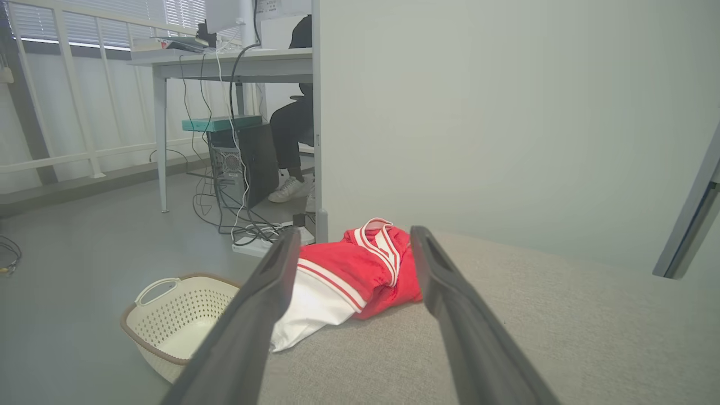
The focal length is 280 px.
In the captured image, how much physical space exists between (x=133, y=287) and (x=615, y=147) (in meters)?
1.546

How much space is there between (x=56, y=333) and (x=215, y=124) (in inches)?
39.19

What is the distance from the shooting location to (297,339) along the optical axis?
0.303m

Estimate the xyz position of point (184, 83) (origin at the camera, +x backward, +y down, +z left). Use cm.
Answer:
(-230.9, -114.0, 150.1)

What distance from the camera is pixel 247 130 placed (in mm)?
1550

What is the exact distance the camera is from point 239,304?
7.1 centimetres

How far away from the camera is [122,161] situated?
212.6 centimetres

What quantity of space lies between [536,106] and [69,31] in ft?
8.717

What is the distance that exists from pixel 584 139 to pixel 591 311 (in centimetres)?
49.3

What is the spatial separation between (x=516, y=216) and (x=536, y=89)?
0.326 metres

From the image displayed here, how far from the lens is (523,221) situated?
2.485ft

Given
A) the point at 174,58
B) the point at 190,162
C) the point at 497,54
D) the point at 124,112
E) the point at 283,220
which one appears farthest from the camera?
the point at 190,162

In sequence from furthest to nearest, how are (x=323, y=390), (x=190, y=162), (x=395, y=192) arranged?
(x=190, y=162), (x=395, y=192), (x=323, y=390)

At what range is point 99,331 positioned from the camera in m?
0.805

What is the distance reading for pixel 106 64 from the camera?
1842 mm

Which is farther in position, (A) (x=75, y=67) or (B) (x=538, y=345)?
(A) (x=75, y=67)

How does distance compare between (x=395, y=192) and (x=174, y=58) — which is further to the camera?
(x=174, y=58)

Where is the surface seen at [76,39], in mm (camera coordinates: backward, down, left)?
(-1667, -1162, 1856)

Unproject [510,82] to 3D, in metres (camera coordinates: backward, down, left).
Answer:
(-0.666, -0.328, -0.370)

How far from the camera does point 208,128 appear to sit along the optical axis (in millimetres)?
1311

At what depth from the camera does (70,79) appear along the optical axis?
5.375 feet

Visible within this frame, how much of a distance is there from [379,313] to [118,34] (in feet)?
8.999

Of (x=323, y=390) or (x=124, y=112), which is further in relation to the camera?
(x=124, y=112)
